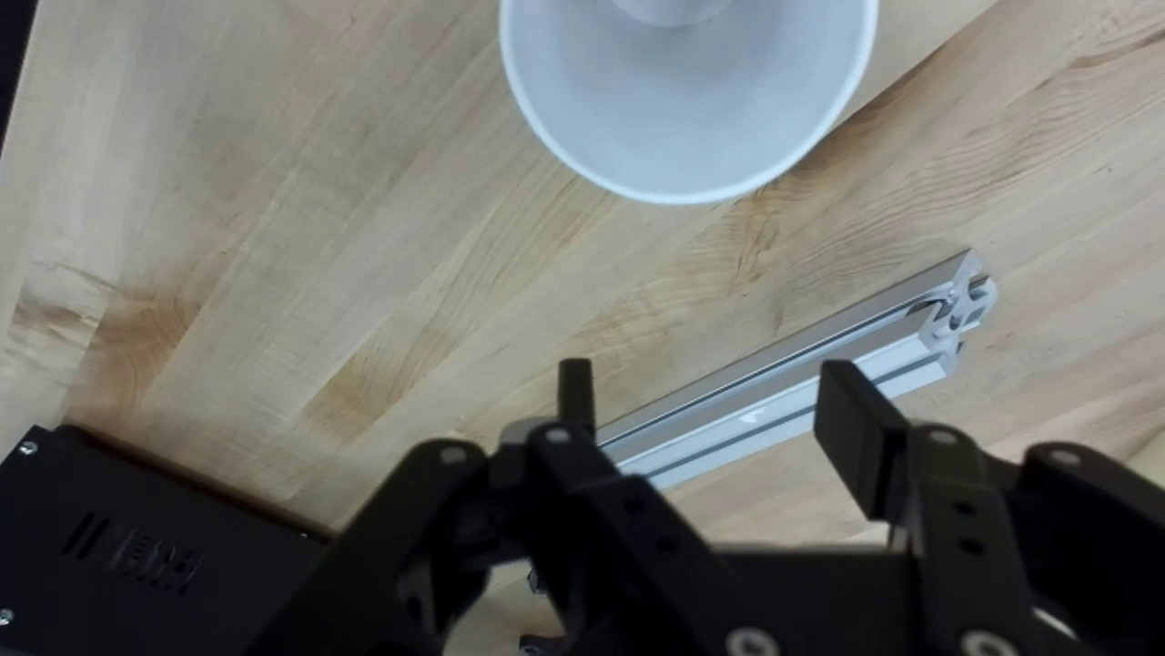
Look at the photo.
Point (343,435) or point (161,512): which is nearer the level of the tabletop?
point (343,435)
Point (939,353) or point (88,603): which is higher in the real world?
point (88,603)
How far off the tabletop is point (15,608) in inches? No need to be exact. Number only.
5
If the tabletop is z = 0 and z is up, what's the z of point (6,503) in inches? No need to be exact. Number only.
3
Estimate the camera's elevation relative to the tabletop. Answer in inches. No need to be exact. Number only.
11
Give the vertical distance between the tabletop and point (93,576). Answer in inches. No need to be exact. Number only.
4
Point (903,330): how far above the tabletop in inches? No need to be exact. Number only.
1
